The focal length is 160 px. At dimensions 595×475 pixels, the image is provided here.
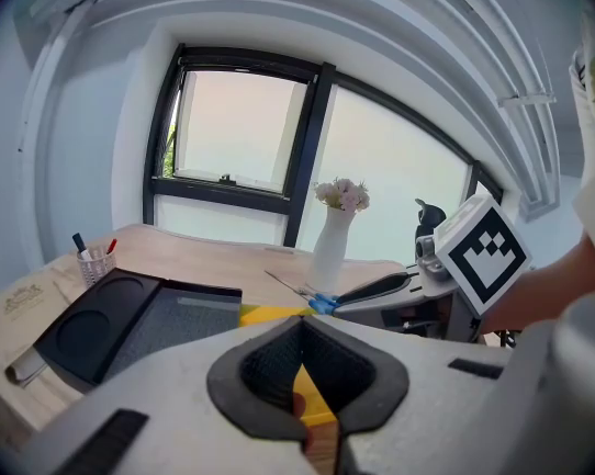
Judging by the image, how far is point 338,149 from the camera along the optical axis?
978mm

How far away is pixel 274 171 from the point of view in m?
1.066

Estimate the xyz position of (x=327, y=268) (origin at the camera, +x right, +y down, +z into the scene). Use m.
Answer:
(0.083, 0.085, 0.450)

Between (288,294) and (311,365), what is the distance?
0.339m

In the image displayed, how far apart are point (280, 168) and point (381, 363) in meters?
1.135

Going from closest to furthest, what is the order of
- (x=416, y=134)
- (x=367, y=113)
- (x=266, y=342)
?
(x=266, y=342), (x=367, y=113), (x=416, y=134)

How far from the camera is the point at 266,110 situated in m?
0.893

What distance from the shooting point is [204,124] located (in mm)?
874

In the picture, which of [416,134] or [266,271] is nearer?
[266,271]

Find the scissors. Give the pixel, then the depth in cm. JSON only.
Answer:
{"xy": [318, 303], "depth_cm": 19.9}

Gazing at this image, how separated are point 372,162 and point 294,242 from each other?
773 millimetres

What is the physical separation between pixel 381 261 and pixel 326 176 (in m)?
0.622

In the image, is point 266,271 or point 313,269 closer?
point 313,269

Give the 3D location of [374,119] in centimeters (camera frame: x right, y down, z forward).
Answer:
(53.0, -81.5, 93.1)

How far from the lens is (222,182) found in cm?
101.7

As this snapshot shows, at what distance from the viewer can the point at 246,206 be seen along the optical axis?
0.948 metres

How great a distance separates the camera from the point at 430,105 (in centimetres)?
75.3

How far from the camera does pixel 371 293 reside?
0.195 metres
